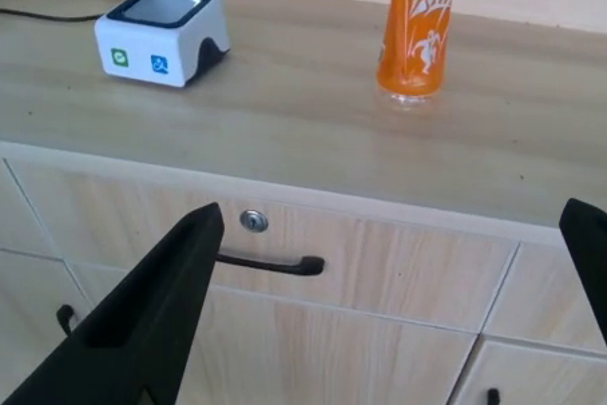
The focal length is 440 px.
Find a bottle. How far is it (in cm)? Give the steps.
Location: (411, 68)
Edges: (384, 44), (444, 51)
Apparent size = sqrt((444 - 384)^2 + (51 - 44)^2) = 60 px
Real size: about 5.7 cm
Depth = focal length * real size / apparent size = 440 * 5.7 / 60 = 41.8 cm
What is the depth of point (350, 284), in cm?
40.1
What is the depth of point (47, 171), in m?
0.37
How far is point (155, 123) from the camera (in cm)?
39.4
